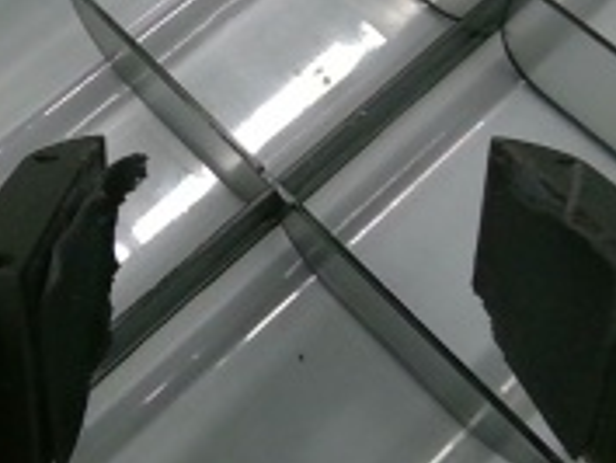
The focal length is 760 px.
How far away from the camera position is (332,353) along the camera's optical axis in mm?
139

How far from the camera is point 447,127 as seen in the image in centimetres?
15.4

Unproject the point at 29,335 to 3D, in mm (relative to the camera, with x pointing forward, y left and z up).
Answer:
(69, 26, -10)

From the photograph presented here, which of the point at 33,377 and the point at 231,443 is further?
the point at 231,443

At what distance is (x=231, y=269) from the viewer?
0.144 meters

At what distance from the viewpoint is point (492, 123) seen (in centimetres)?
15.4

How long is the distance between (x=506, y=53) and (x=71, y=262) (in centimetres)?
11.1

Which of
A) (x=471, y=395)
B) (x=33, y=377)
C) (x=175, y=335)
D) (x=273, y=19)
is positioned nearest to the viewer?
(x=33, y=377)

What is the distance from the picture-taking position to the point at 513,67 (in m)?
0.158

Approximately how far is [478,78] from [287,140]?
4.2 cm

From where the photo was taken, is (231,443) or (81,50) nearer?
(231,443)

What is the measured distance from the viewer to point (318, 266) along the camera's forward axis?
13.9 cm

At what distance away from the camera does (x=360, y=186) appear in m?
0.149

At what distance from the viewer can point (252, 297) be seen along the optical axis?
0.466ft

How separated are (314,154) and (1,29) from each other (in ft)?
0.261

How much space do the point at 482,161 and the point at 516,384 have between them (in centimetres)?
4.3

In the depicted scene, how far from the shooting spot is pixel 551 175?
0.087 m

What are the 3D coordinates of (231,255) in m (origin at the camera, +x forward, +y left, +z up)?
(0.131, 0.014, -0.004)

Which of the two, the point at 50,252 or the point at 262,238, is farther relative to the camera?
the point at 262,238

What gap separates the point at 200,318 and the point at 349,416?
3.2cm

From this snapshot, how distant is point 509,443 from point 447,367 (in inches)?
0.68

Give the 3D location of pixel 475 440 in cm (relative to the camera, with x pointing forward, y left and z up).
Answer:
(13.5, -2.8, -3.6)

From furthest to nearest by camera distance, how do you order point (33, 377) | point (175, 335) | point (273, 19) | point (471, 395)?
point (273, 19) > point (175, 335) > point (471, 395) > point (33, 377)
